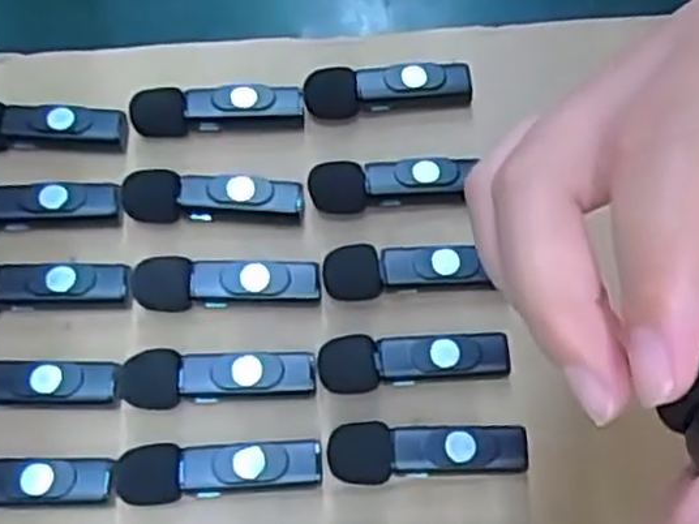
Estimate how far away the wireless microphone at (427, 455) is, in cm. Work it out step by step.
Edges: (327, 452), (527, 452)
True span across the line of sight ≈ 6.7 cm
Apparent span = 527 − 327 = 200 px
Focal length ≈ 870 px
Distance = focal length × true span ÷ apparent span = 870 × 6.7 ÷ 200 = 29.1 cm
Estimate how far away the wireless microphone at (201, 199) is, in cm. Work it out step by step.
Edges: (120, 196), (304, 197)
True span across the line of sight ≈ 6.8 cm
Apparent span = √((304 − 120)² + (197 − 196)²) = 184 px
Distance = focal length × true span ÷ apparent span = 870 × 6.8 ÷ 184 = 32.2 cm
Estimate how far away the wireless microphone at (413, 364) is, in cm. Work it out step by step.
Edges: (317, 364), (510, 362)
True span across the line of sight ≈ 6.6 cm
Apparent span = √((510 − 317)² + (364 − 362)²) = 193 px
Distance = focal length × true span ÷ apparent span = 870 × 6.6 ÷ 193 = 29.8 cm
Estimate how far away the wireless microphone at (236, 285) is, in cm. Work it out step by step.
Edges: (130, 284), (320, 285)
True span across the line of sight ≈ 6.8 cm
Apparent span = √((320 − 130)² + (285 − 284)²) = 190 px
Distance = focal length × true span ÷ apparent span = 870 × 6.8 ÷ 190 = 31.1 cm
